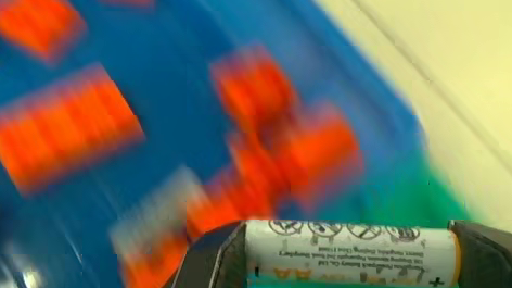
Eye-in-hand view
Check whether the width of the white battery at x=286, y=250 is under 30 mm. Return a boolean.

true

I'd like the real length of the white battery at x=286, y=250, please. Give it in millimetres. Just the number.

47

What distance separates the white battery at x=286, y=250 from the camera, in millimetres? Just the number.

95

